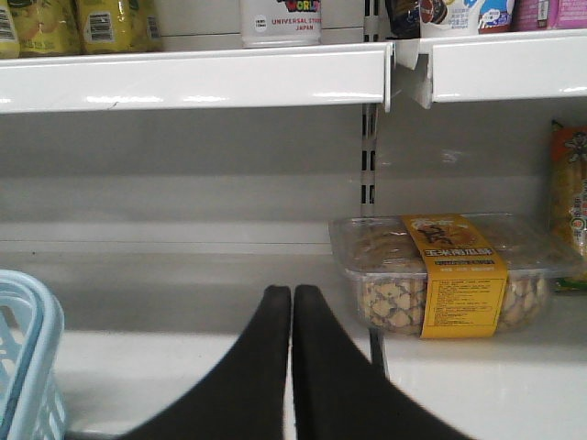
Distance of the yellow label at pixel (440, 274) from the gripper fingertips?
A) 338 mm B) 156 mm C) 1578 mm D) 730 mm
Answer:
A
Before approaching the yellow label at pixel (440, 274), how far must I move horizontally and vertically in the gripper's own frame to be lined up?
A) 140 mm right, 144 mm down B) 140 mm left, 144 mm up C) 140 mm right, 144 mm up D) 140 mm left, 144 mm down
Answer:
A
